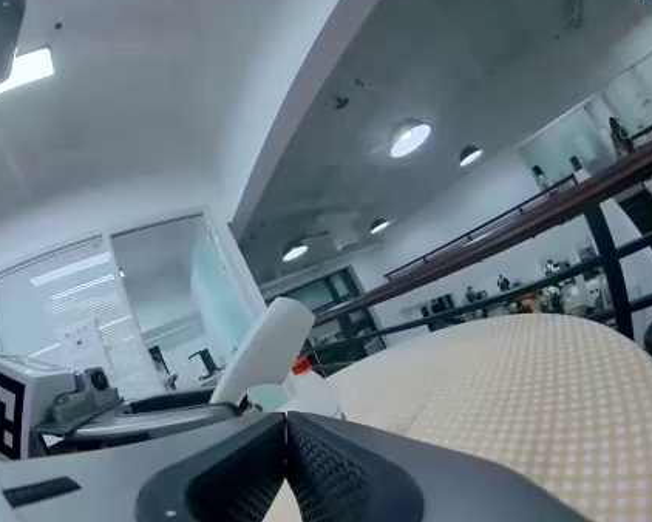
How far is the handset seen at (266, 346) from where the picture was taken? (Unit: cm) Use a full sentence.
From the lens, the handset seen at (266, 346) is about 12.6 cm away.

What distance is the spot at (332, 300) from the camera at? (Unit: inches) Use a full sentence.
The spot at (332, 300) sits 240.9 in from the camera.

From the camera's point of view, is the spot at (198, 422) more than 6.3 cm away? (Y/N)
Y.

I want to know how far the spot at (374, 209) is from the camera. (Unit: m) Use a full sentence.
In this image, the depth of the spot at (374, 209) is roughly 6.051 m.

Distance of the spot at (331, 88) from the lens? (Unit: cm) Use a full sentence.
Looking through the camera, the spot at (331, 88) is about 262.1 cm away.

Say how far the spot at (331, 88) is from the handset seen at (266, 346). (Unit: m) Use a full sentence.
The straight-line distance between the spot at (331, 88) and the handset seen at (266, 346) is 3.303 m.

